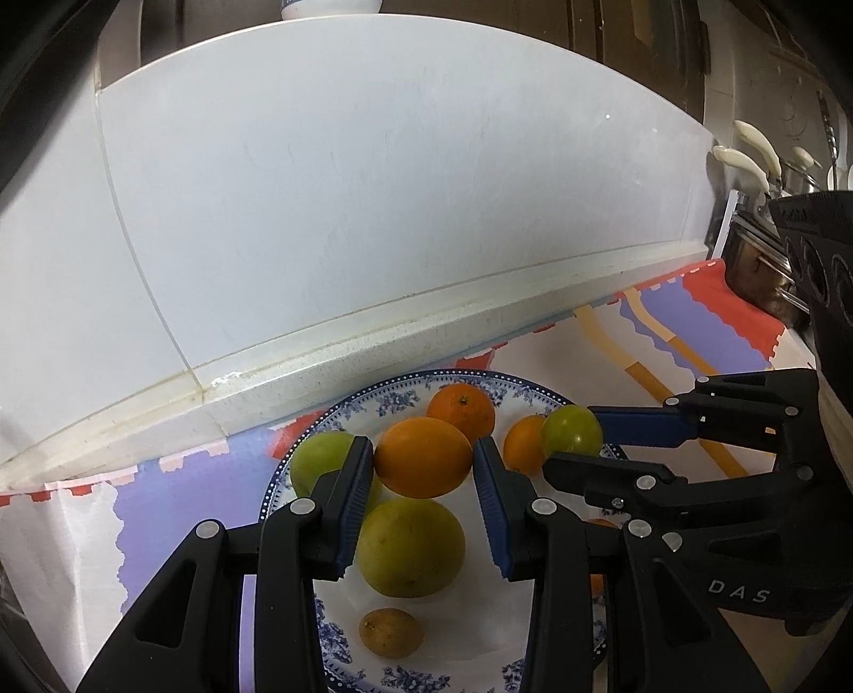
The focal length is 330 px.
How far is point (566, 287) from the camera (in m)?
0.265
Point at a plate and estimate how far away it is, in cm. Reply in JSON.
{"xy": [475, 621], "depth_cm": 12.0}
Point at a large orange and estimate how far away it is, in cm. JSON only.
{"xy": [421, 458], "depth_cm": 11.2}
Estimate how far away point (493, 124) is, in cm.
16.1
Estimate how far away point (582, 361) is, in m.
0.249
